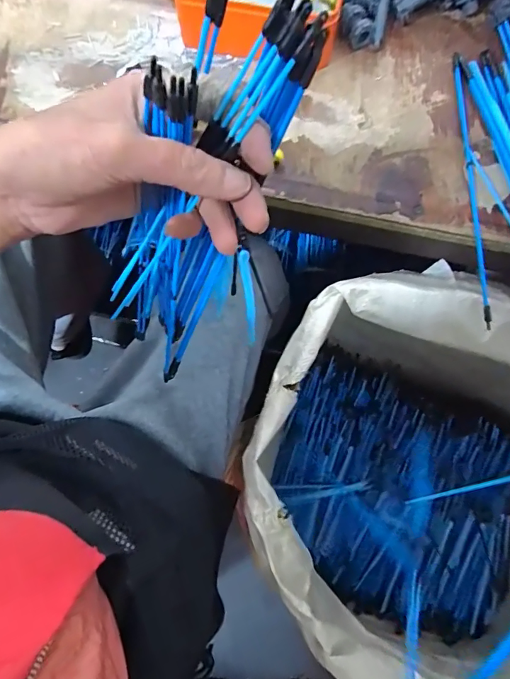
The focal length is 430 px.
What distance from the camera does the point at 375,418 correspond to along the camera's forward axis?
61.2cm

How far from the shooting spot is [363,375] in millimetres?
656

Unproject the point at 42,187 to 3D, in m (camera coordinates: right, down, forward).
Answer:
(-0.099, -0.071, 0.199)

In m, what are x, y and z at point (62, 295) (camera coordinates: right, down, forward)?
(-0.317, -0.073, 0.705)

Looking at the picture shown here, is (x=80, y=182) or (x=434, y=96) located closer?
(x=80, y=182)

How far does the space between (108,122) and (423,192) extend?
277mm

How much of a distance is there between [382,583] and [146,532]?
0.403 m

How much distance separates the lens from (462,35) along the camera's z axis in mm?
413

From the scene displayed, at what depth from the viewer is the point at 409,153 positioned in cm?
37.8

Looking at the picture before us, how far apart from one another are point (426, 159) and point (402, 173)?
26mm

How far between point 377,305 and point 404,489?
1.076 ft

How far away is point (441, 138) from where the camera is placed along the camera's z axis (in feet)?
1.255

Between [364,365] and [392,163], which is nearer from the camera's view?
[392,163]

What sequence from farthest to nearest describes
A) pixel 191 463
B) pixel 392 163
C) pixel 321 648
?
pixel 191 463 → pixel 392 163 → pixel 321 648

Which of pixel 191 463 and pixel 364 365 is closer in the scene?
pixel 191 463

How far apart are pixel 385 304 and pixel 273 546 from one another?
223 mm

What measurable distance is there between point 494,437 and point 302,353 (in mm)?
395

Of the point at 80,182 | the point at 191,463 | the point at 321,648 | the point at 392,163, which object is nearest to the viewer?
the point at 80,182

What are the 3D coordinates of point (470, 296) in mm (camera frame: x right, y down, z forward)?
(190, -38, 376)

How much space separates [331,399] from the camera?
616mm

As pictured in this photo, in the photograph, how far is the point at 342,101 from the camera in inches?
15.50

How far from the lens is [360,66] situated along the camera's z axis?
15.90 inches

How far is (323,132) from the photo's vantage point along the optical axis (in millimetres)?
385
